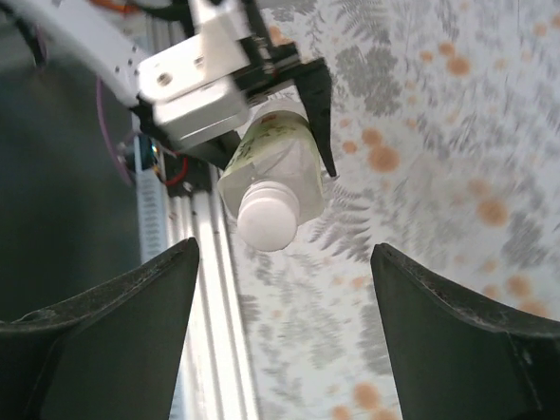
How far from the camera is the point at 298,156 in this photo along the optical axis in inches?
8.34

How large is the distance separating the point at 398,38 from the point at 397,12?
61mm

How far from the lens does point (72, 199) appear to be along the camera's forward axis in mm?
610

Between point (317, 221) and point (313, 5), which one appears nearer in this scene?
point (317, 221)

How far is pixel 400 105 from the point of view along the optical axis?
60.3 centimetres

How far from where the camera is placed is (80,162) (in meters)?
0.633

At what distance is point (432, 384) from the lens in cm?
8.8

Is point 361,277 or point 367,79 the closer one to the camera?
point 361,277

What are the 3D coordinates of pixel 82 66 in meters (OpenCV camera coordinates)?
(-0.376, -0.271, 0.706)

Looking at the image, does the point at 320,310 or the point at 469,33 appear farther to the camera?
the point at 469,33

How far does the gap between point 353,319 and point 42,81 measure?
27.68 inches

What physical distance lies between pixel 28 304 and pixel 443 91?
0.724 metres

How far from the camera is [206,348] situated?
1.671 feet

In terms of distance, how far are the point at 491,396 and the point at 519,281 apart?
519mm

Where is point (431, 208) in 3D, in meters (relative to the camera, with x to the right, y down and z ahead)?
(0.221, -0.002, 0.539)

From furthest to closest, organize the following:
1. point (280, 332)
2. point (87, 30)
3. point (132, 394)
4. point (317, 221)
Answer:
point (317, 221)
point (280, 332)
point (87, 30)
point (132, 394)

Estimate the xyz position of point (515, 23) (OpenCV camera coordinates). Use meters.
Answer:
(0.416, -0.329, 0.635)

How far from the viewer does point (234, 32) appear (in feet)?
0.501

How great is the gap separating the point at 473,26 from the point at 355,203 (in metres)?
0.401

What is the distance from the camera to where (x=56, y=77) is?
703mm

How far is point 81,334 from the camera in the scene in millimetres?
68

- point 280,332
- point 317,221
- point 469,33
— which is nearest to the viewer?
point 280,332

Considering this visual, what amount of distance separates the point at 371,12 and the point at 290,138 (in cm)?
57.9
